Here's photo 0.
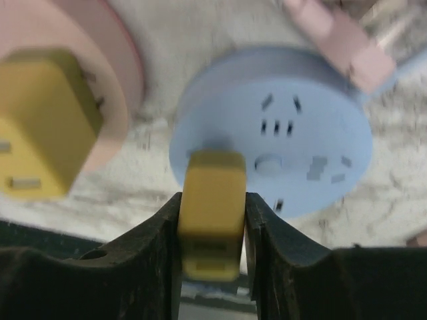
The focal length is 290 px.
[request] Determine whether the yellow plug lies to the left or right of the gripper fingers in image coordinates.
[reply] Left
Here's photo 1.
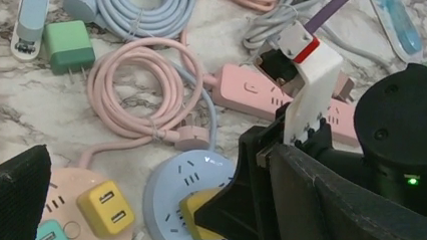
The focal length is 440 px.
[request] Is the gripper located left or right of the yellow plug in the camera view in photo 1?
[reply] Right
